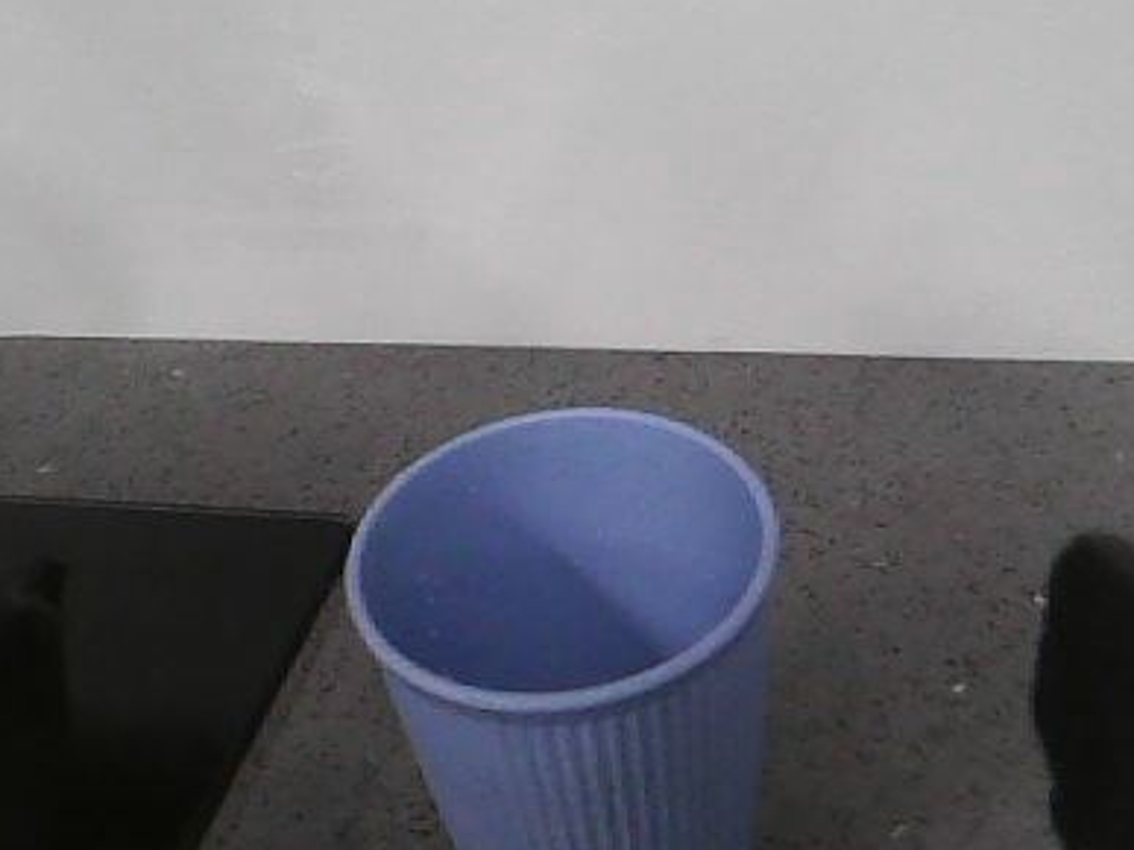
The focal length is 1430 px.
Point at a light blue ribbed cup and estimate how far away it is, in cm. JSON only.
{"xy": [561, 584], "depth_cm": 32.1}
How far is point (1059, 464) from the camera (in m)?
0.441
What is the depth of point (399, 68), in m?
0.487
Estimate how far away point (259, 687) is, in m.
0.392
